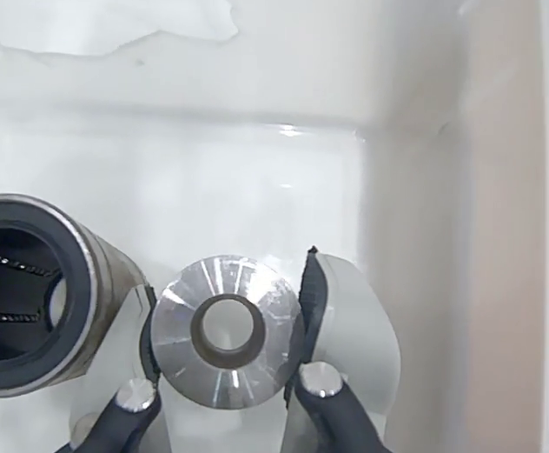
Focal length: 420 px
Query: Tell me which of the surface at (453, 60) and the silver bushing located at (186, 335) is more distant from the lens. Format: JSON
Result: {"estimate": "surface at (453, 60)"}
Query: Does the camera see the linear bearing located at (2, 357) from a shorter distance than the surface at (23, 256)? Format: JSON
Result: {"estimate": true}
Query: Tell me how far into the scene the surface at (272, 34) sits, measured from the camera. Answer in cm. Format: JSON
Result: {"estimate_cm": 14.1}
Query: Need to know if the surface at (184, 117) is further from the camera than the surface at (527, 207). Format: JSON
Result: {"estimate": true}
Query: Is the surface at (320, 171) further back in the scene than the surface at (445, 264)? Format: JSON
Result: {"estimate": true}
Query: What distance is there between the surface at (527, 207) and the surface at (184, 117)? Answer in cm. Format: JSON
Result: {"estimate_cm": 13.8}
